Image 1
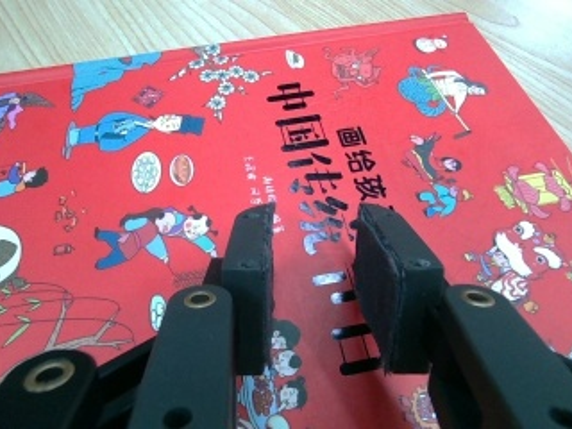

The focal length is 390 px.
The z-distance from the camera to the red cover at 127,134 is 14 cm.
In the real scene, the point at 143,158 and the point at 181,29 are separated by 9 cm, point to point.
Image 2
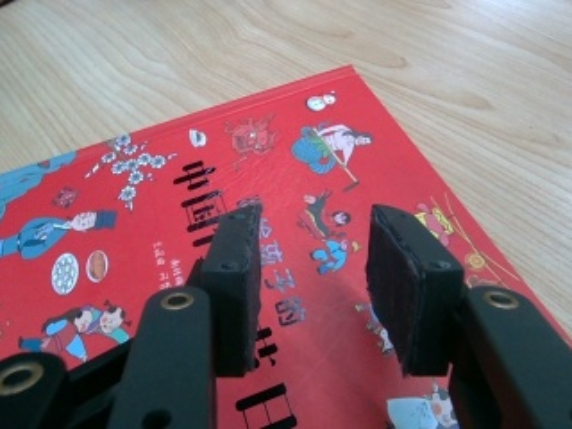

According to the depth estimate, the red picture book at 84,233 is 15 cm from the camera.
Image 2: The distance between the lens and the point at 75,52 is 25 cm.
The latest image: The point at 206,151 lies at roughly 17 cm from the camera.
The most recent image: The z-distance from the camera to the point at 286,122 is 18 cm.
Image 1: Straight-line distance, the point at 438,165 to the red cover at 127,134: 11 cm.
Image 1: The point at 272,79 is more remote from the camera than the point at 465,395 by 9 cm.
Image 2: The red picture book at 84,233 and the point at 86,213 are 1 cm apart.
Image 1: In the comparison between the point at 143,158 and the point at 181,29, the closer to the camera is the point at 143,158.
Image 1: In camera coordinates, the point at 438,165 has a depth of 13 cm.
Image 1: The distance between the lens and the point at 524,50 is 18 cm.
